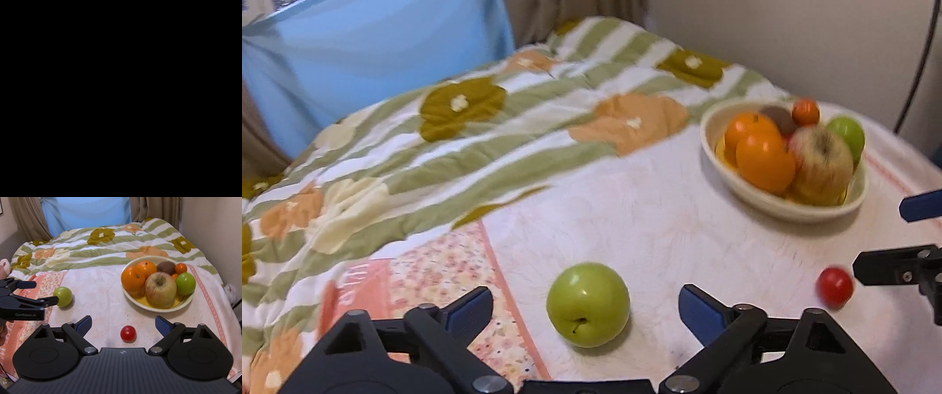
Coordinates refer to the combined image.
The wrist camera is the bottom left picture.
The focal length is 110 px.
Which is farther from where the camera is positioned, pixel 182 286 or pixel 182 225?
pixel 182 225

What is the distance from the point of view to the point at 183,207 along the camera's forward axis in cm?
91.1

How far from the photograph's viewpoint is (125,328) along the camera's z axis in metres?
0.214

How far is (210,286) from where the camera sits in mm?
279

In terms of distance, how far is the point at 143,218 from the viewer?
3.481ft

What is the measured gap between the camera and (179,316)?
23.9cm

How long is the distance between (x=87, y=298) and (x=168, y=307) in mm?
210

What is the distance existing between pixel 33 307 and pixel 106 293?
195 millimetres

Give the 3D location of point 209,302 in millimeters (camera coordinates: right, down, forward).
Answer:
(248, 35, 252)

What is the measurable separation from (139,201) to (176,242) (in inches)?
24.37

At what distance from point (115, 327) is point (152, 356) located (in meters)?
0.194

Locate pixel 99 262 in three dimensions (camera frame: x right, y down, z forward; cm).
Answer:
(-14.6, -17.1, 69.2)

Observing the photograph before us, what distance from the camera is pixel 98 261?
70.3 centimetres

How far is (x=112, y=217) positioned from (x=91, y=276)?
125.2 centimetres

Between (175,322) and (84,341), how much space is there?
0.226 m

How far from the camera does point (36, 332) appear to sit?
0.212 ft

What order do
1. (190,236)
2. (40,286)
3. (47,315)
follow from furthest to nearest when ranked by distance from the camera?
(190,236) → (40,286) → (47,315)

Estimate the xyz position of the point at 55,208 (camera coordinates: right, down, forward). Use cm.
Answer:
(-87.9, -107.1, 99.4)

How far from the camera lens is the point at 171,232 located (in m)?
0.870

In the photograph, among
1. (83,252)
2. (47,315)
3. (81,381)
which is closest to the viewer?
(81,381)

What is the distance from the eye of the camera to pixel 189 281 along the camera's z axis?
0.221 m

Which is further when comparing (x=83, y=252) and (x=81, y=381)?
(x=83, y=252)

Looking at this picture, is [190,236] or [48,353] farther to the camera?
[190,236]
